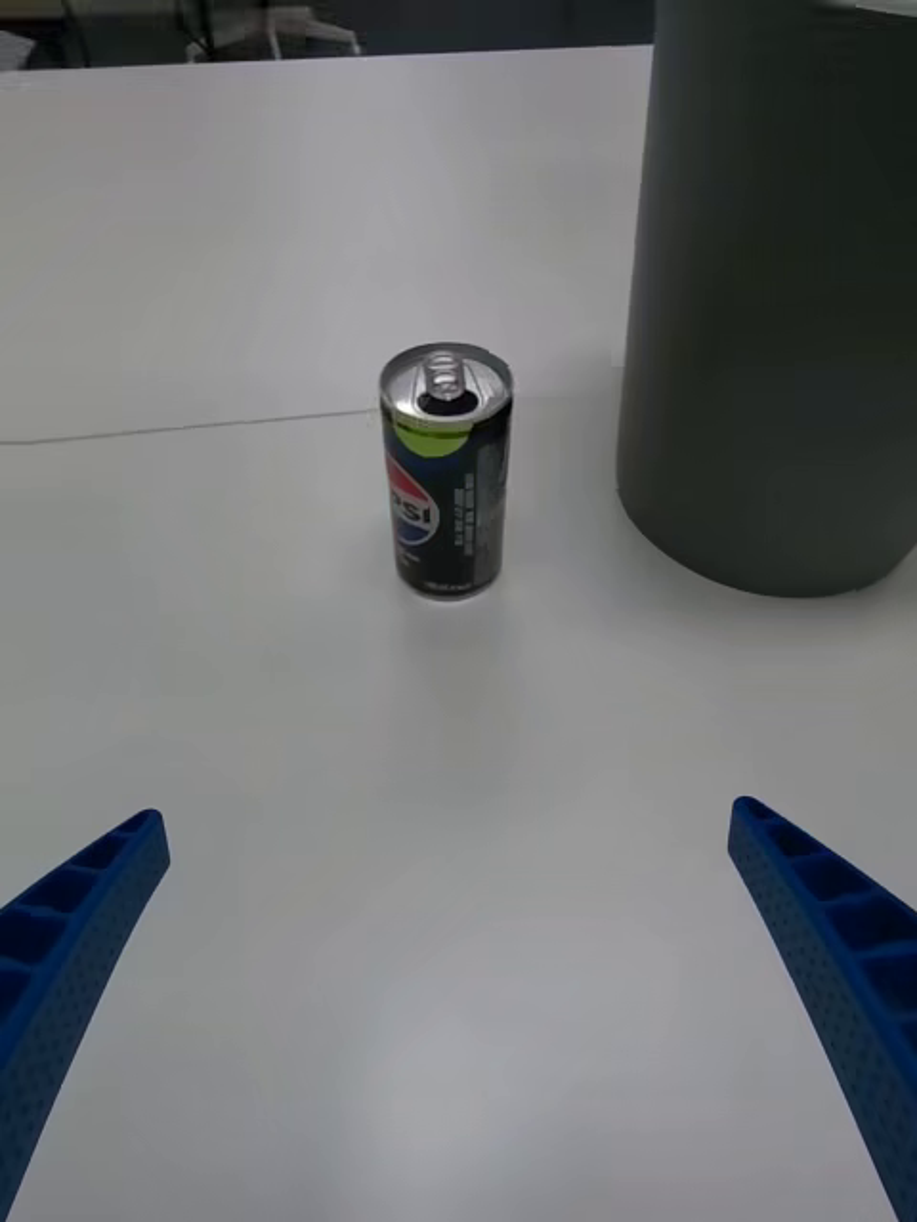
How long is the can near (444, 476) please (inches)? 4.5
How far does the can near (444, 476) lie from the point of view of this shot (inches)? 11.7
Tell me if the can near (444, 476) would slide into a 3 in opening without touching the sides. Yep
